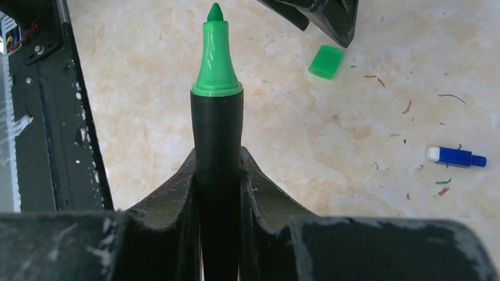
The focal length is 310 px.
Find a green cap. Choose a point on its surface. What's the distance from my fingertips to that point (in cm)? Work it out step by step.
Where the fingertips would meet: at (222, 154), depth ≈ 14.9 cm
Green cap: at (328, 58), depth ≈ 32.0 cm
Forward = object depth - fingertip depth = 32.0 - 14.9 = 17.1 cm
Right of the fingertips ≈ 10.5 cm
Down from the fingertips ≈ -7.5 cm
Total distance = √(forward² + right² + down²) = √(17.1² + 10.5² + (-7.5)²) = 21.4 cm
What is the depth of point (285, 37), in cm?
35.6
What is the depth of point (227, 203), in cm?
10.1
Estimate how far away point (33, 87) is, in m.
0.458
